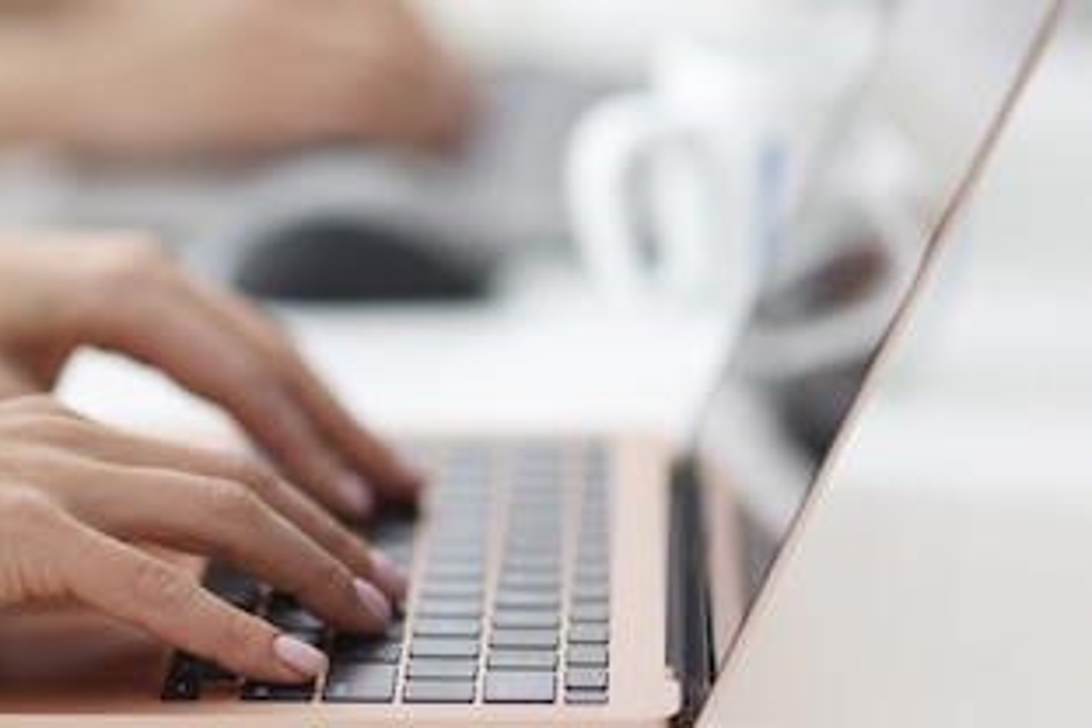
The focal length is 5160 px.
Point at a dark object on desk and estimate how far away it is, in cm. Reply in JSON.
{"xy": [362, 264], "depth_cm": 198.1}
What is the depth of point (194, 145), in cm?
225.1
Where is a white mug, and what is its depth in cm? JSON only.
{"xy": [701, 166], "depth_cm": 194.1}
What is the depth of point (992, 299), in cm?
199.9
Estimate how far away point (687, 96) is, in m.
1.96
